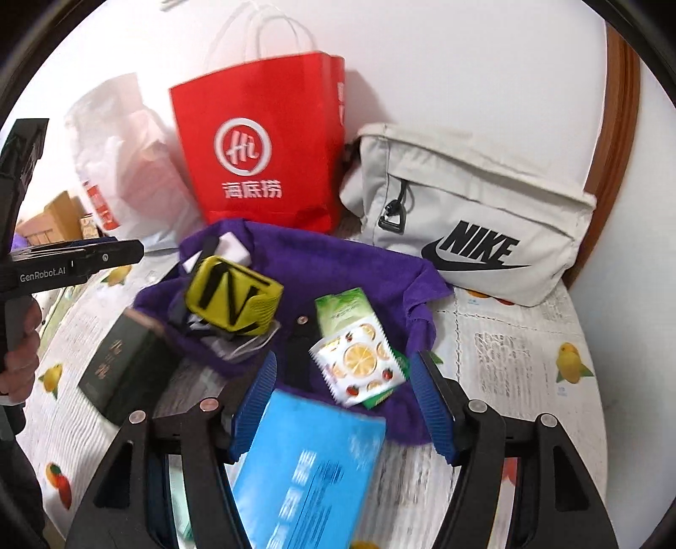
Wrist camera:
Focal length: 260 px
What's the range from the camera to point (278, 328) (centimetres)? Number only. 27.4
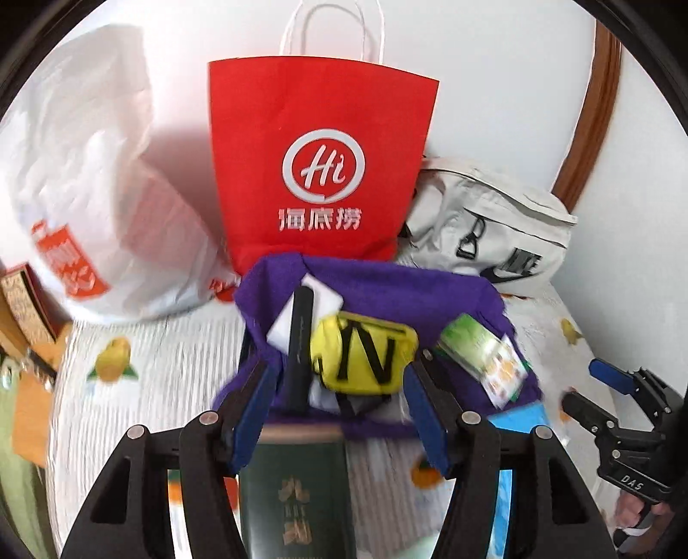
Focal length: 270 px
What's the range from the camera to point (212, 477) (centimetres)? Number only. 5.1
